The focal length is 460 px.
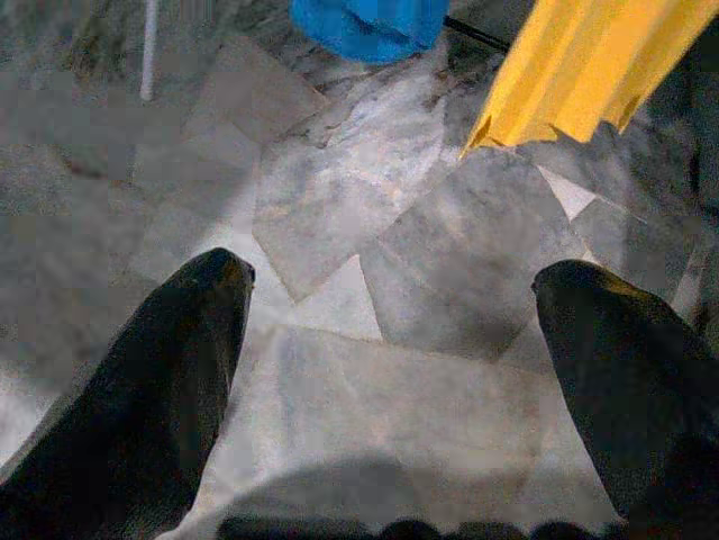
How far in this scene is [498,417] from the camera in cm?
69.9

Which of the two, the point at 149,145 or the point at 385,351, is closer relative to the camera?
the point at 385,351

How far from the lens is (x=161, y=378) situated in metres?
0.061

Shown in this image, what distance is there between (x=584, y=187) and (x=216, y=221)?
0.734 meters

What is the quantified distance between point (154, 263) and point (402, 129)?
0.553m

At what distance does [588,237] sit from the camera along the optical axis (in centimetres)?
87.5

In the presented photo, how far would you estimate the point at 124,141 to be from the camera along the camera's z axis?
870 millimetres

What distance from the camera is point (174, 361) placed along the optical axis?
0.214ft

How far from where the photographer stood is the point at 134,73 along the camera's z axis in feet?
3.116

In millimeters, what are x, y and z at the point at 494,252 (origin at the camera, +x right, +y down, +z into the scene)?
(249, -23, 836)

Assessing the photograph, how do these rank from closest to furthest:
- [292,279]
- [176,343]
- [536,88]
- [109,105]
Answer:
[176,343], [536,88], [292,279], [109,105]

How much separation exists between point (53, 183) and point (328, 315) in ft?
1.814

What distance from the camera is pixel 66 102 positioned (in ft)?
2.941

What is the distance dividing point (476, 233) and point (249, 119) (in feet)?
1.656

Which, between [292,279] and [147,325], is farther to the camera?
[292,279]

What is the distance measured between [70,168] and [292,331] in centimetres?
52.2

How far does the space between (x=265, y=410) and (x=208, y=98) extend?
644 mm

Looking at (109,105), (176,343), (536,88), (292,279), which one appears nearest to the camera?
(176,343)

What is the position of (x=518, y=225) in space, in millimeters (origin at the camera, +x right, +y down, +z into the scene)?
(305, -75, 871)

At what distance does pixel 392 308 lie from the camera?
76.1 centimetres

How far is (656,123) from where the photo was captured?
106.7 cm

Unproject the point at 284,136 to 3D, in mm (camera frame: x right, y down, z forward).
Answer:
(-148, -256, 914)
